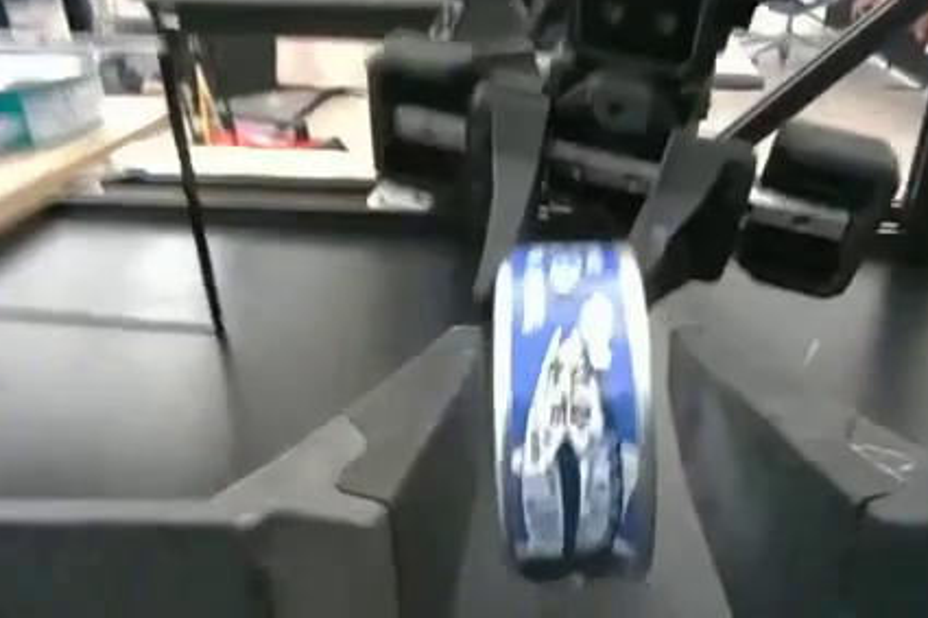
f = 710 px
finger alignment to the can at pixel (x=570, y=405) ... 0.1 cm left and 0.6 cm down
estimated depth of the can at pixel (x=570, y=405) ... 10.6 cm
